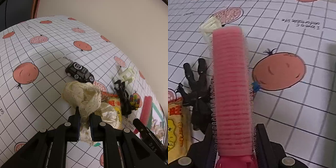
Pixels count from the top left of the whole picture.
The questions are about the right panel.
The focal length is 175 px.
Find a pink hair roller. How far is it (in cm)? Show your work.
Location: (231, 87)
Opposite edges: (214, 110), (251, 110)
Apparent size = 251 - 214 = 37 px
True size ≈ 2.1 cm
Depth = focal length · true size / apparent size = 175 · 2.1 / 37 = 9.9 cm
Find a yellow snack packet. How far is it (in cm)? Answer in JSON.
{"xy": [171, 132], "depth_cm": 17.9}
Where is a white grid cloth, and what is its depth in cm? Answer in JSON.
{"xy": [302, 41], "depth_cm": 24.0}
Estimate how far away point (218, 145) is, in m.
0.095
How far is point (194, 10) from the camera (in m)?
0.395
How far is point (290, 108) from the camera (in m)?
0.187
